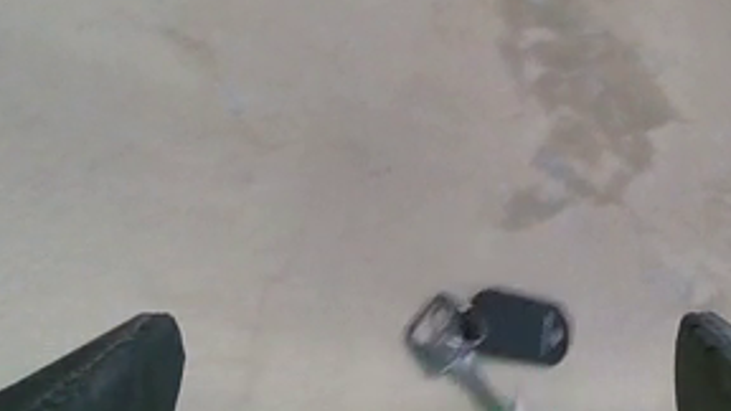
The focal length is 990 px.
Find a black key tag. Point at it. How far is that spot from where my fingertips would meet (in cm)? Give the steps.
Where the fingertips would meet: at (425, 337), depth: about 14.8 cm
Black key tag: at (526, 328), depth: about 32.7 cm
Forward = object depth - fingertip depth = 32.7 - 14.8 = 17.9 cm
Right of the fingertips: about 2.4 cm
Down from the fingertips: about 2.7 cm
Distance = sqrt(forward^2 + right^2 + down^2) = sqrt(17.9^2 + 2.4^2 + 2.7^2) = 18.3 cm
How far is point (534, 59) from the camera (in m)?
0.372
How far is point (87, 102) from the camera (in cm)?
25.6
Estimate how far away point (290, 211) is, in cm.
28.8
